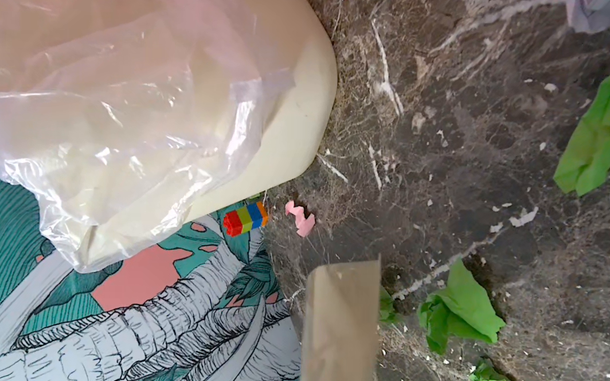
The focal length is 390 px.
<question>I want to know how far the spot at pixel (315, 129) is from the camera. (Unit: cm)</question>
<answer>41.1 cm</answer>
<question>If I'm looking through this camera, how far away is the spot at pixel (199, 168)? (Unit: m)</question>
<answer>0.309 m</answer>
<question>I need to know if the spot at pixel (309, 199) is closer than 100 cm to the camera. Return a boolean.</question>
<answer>true</answer>
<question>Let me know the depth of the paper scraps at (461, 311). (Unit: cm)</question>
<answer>29.3 cm</answer>
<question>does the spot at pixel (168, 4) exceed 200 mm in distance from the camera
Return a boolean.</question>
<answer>true</answer>
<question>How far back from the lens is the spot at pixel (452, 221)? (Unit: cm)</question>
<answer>29.8 cm</answer>
